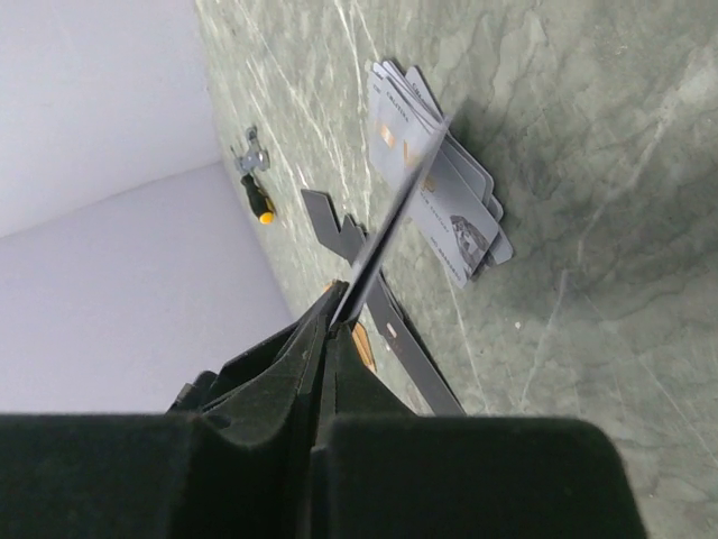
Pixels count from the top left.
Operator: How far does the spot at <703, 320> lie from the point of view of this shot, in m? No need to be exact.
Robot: 0.12 metres
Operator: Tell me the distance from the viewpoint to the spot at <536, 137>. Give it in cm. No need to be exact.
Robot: 15 centimetres
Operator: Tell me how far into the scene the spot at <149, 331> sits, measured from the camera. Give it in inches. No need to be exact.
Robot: 34 inches
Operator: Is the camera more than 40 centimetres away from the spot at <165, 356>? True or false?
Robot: True
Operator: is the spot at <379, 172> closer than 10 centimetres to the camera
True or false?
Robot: False
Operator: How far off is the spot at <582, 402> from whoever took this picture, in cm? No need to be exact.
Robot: 18 centimetres
